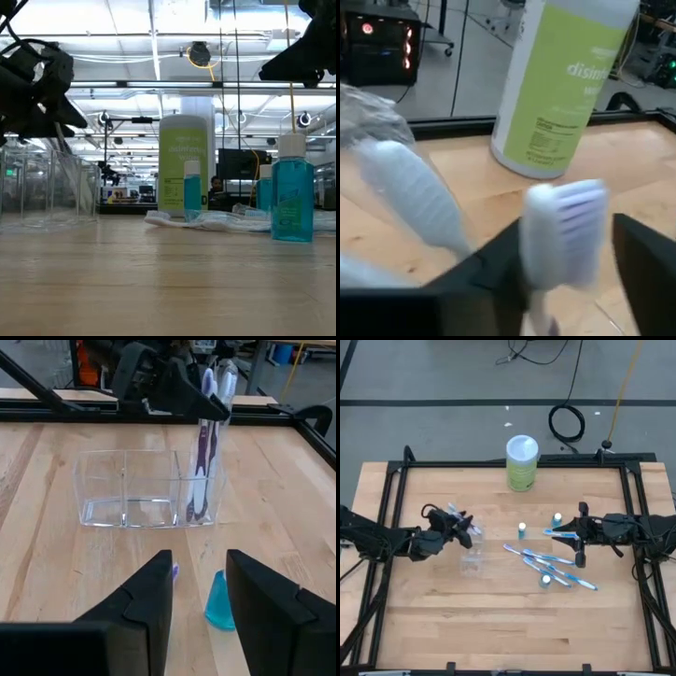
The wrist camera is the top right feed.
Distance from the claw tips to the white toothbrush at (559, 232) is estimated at 3.8cm.
